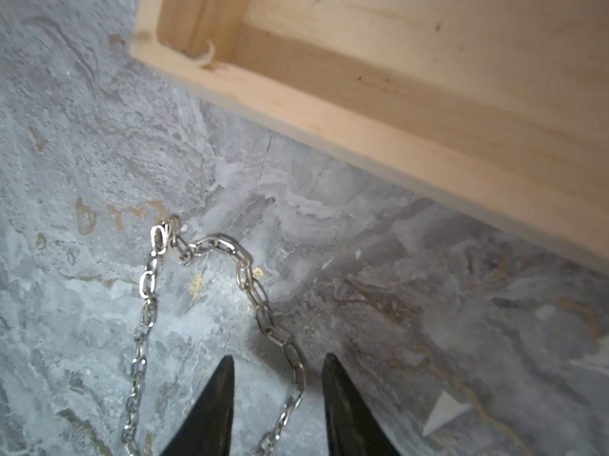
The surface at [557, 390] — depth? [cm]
9.3
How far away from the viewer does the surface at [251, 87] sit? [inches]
2.5
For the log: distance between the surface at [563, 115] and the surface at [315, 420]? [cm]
13.0
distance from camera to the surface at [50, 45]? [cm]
10.7
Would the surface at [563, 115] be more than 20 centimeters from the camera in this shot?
No
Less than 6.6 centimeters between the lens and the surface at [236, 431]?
No
